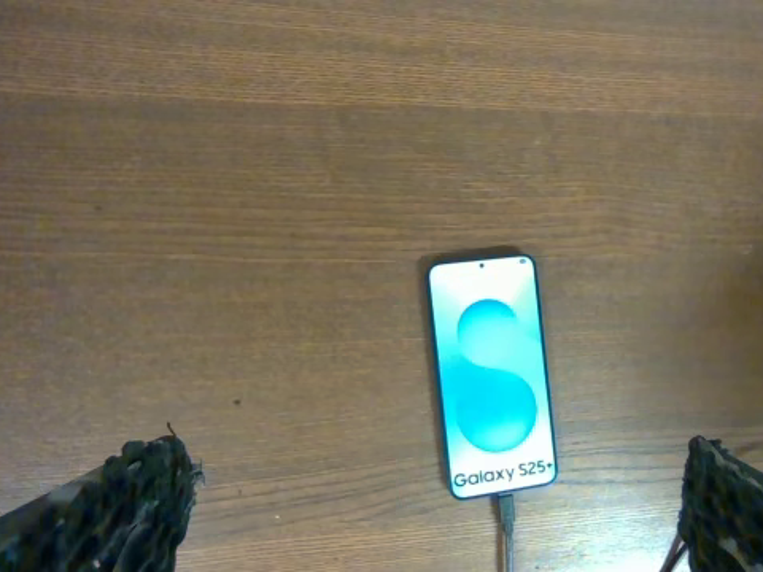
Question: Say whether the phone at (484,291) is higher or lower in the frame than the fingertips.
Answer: higher

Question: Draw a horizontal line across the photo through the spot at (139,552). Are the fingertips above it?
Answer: yes

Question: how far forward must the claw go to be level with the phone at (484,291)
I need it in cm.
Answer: 24 cm

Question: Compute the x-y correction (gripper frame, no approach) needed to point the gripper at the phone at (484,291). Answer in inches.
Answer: 1 in to the right and 3 in down

